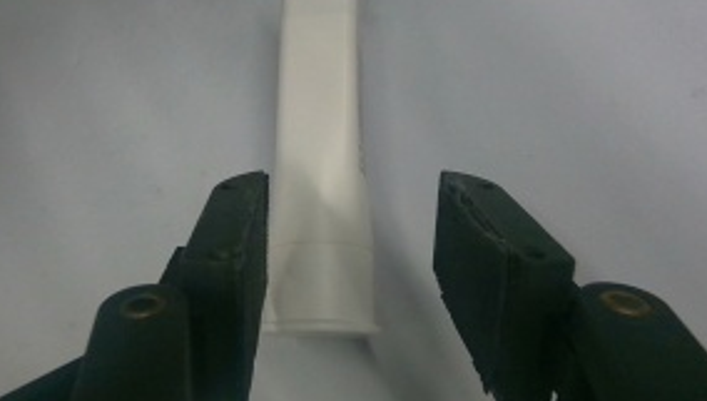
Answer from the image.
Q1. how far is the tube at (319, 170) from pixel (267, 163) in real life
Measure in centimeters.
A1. I get 5.0 centimeters.

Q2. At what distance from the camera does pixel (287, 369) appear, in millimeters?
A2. It's about 133 millimeters away.

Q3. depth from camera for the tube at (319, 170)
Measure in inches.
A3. Roughly 3.9 inches.

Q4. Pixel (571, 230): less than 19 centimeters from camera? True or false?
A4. True

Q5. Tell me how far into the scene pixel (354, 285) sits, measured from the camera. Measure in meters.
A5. It's roughly 0.095 meters from the lens.

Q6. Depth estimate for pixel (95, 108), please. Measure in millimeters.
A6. It's 158 millimeters away.

